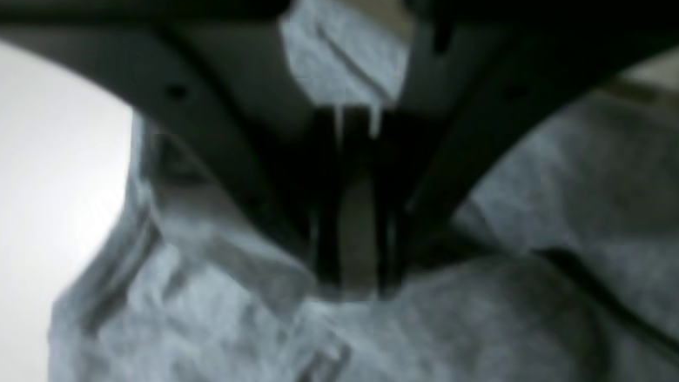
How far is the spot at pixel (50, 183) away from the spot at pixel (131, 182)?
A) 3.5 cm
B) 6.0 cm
B
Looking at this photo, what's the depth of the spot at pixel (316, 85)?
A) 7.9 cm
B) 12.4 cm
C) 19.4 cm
C
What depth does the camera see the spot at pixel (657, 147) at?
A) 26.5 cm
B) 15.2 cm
B
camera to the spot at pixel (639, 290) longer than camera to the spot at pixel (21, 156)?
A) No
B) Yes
A
